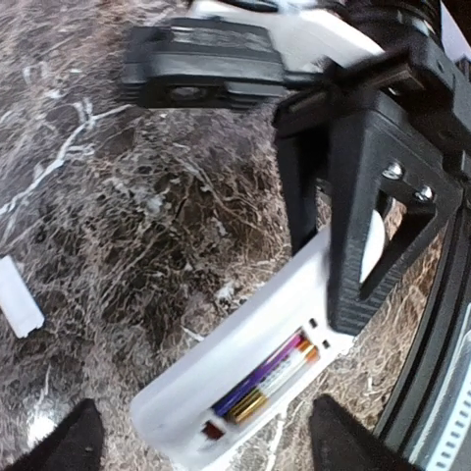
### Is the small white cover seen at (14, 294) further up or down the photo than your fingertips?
In the photo, the small white cover seen at (14, 294) appears further up.

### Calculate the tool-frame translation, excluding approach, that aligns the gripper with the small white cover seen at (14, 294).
Move the gripper 13.4 cm left and 3.6 cm down.

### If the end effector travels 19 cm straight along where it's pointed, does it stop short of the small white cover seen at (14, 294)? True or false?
False

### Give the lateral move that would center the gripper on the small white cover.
Approximately 13.4 cm left.

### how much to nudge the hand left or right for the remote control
It comes to 0.4 cm right.

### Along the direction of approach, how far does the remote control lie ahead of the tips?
Around 1.8 cm to go.

